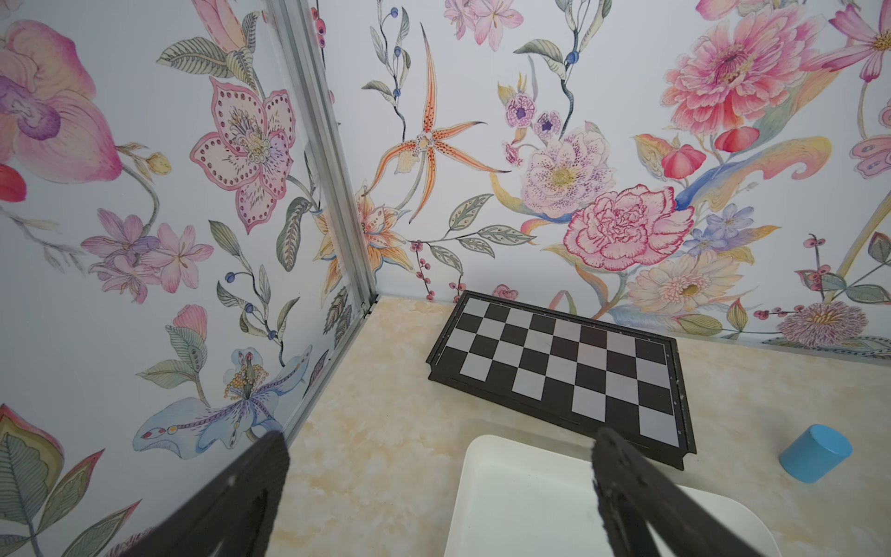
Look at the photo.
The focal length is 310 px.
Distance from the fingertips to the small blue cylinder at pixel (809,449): 0.442m.
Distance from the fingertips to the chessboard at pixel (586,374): 0.368m.
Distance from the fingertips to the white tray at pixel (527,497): 0.308m.
